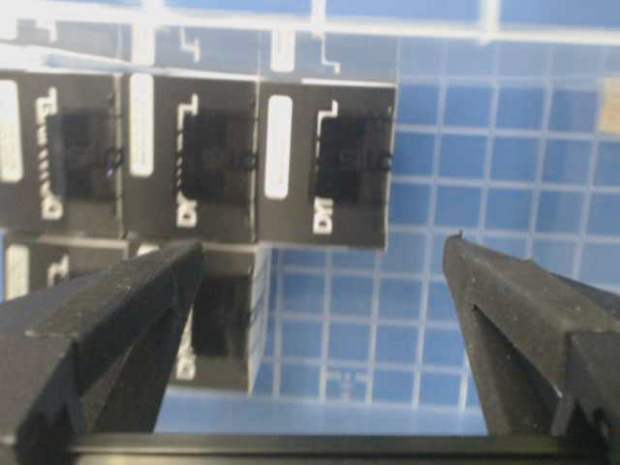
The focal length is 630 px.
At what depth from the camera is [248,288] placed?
235mm

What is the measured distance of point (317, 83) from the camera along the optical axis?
0.706 ft

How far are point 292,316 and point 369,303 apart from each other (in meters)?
0.04

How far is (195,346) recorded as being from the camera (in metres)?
0.24

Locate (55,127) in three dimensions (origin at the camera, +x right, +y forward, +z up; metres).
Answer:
(-0.088, 0.222, 0.040)

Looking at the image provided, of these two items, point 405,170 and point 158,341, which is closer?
point 158,341

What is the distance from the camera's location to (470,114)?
0.27 metres

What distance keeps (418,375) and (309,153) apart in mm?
132

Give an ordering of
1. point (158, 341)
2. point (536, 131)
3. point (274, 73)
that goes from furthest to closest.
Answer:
1. point (536, 131)
2. point (274, 73)
3. point (158, 341)

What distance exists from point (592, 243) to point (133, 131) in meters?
0.20

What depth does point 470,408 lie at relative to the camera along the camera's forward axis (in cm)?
29.9

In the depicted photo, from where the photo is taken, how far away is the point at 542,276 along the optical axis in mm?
118

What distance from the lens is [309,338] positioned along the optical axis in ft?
0.97

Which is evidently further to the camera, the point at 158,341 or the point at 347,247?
the point at 347,247

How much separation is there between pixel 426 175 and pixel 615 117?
3.23 inches

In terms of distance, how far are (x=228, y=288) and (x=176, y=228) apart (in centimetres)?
2.9

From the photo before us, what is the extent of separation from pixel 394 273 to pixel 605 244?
3.69 inches

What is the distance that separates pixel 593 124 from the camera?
267mm

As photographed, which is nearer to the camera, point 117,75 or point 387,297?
point 117,75

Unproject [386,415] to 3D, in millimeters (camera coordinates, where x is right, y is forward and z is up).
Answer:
(38, 301, -83)

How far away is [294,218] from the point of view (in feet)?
0.74

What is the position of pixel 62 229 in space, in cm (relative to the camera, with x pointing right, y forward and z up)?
(-8.9, 23.1, 0.5)

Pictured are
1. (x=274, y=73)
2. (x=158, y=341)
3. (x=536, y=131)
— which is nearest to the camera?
(x=158, y=341)
